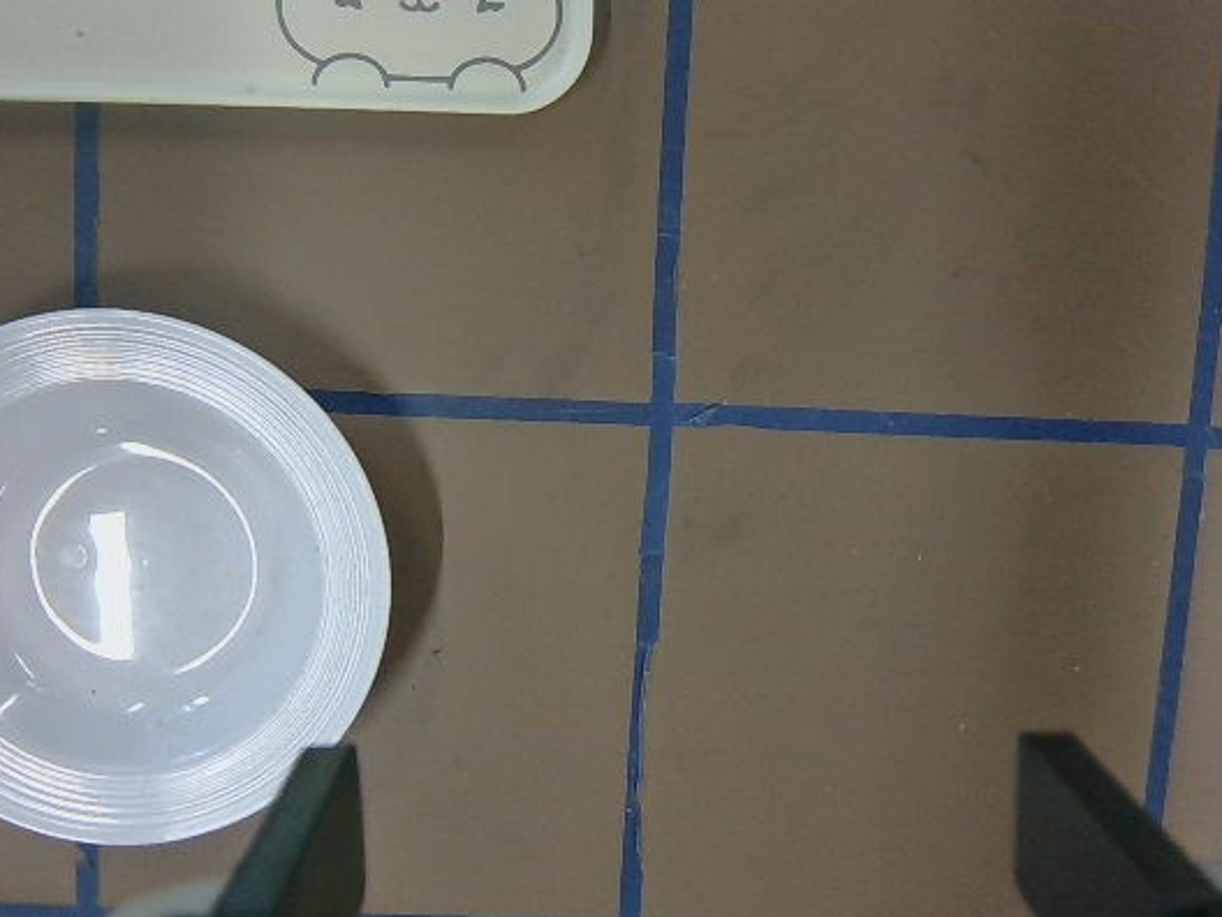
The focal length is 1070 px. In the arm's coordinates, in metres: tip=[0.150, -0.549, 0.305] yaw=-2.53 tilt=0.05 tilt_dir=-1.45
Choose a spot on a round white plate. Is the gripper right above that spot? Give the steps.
Round white plate: at (126, 584)
Spot straight below the gripper: (616, 472)
Error right in the picture ≈ -0.213 m
Error up in the picture ≈ -0.044 m
Picture right, in the arm's axes = (cos(yaw), sin(yaw)) = (cos(-2.53), sin(-2.53)) = (-0.819, -0.574)
Picture up, in the arm's axes = (-sin(yaw), cos(yaw)) = (0.574, -0.819)
Move = error right × picture right + error up × picture up = -0.213 × (-0.819, -0.574) + (-0.044) × (0.574, -0.819) = (0.149, 0.158) m
Target = tip + move = (0.150, -0.549) + (0.149, 0.158) = (0.299, -0.391) m
Distance to move = √(0.149² + 0.158²) = 0.217 m
Lined up (within 0.02 m)? 0.217 ≥ 0.02, so no
